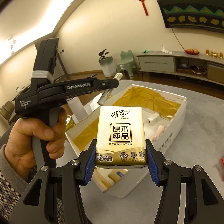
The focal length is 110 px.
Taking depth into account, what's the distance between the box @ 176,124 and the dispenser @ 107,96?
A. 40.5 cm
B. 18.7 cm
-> B
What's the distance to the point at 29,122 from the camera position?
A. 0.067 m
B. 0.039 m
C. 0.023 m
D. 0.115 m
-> D
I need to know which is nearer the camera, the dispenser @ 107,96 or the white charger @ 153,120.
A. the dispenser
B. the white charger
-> A
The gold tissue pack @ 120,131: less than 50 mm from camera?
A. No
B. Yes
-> A
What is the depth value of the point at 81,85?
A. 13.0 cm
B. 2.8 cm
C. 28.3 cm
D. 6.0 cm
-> A
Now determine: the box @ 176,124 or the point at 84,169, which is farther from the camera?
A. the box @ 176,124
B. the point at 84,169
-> A
